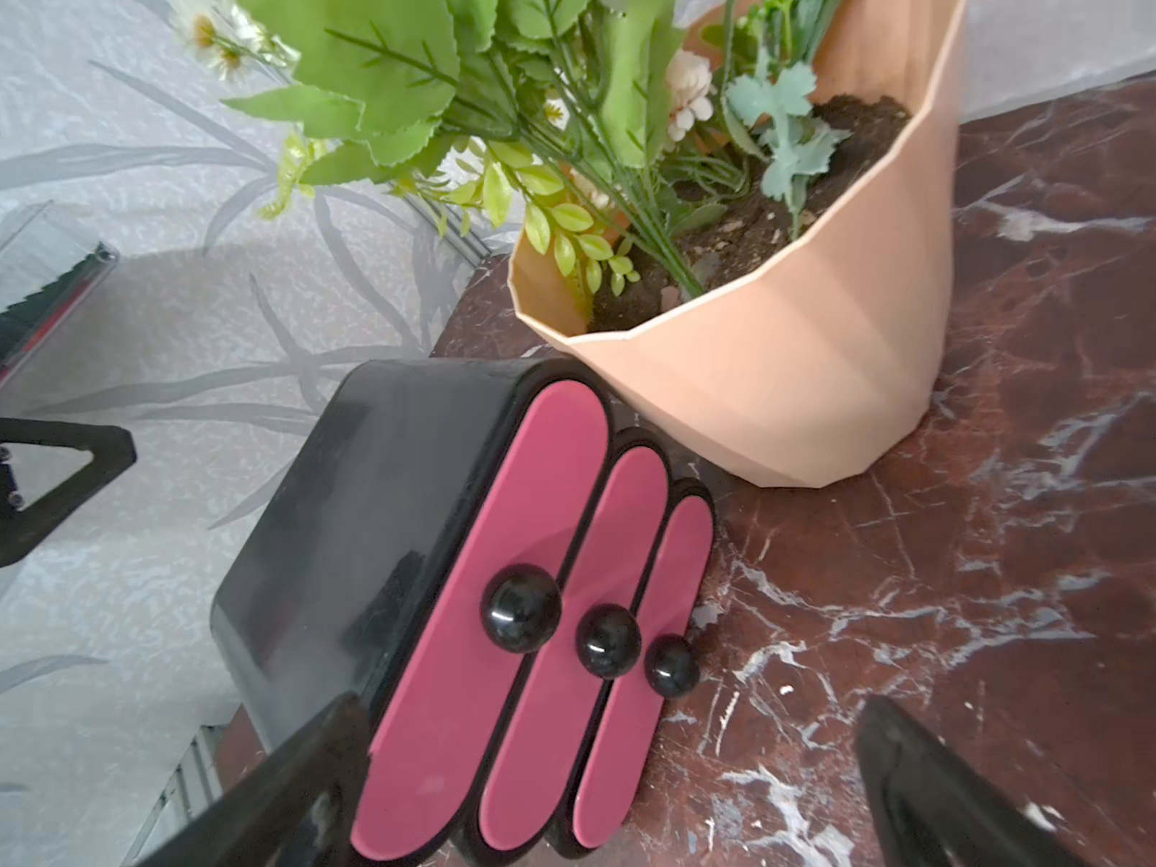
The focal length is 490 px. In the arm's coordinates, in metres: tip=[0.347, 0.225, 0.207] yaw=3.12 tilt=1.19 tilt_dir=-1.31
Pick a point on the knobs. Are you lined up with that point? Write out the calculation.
Knobs: at (522, 608)
Going straight down, the gripper lands at: (853, 780)
Error right in the picture: about -0.068 m
Error up in the picture: about 0.044 m
Picture right, in the arm's axes = (cos(yaw), sin(yaw)) = (cos(3.12), sin(3.12)) = (-1.000, 0.022)
Picture up, in the arm's axes = (-sin(yaw), cos(yaw)) = (-0.022, -1.000)
Move = error right * picture right + error up * picture up = -0.068 * (-1.000, 0.022) + 0.044 * (-0.022, -1.000) = (0.067, -0.045) m
New position = tip + move = (0.347, 0.225) + (0.067, -0.045) = (0.414, 0.180) m
Length of the move = sqrt(0.067^2 + (-0.045)^2) = 0.081 m
Lined up (within 0.02 m)? 0.081 >= 0.02, so no
